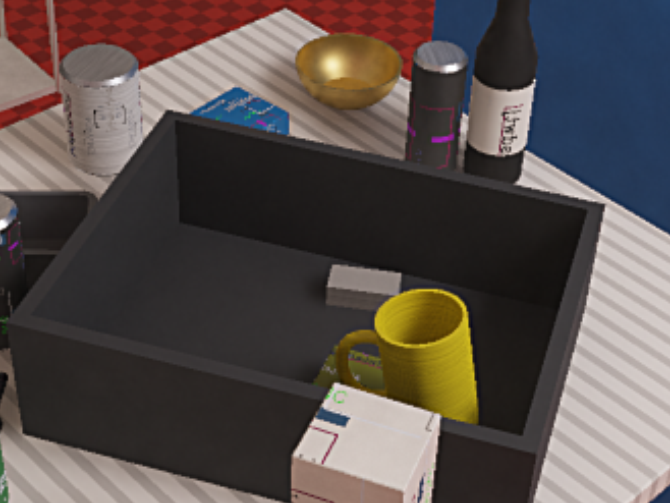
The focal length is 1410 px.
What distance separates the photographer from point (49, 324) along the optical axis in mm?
1050

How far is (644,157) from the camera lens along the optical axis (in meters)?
1.71

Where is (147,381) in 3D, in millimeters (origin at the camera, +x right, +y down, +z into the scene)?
(-137, 96, 1042)

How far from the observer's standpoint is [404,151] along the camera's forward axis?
1441mm

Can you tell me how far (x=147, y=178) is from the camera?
1.23 meters

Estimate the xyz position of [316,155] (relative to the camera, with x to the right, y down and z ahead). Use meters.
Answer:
(-0.016, -0.084, 1.235)

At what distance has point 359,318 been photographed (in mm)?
1239

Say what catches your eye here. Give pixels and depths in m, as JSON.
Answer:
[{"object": "can", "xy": [100, 108], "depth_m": 1.336}, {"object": "block", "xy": [361, 288], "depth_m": 1.238}]

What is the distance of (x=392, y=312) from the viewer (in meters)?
1.07

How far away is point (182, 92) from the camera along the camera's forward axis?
1.51 metres

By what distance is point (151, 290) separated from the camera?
49.58 inches
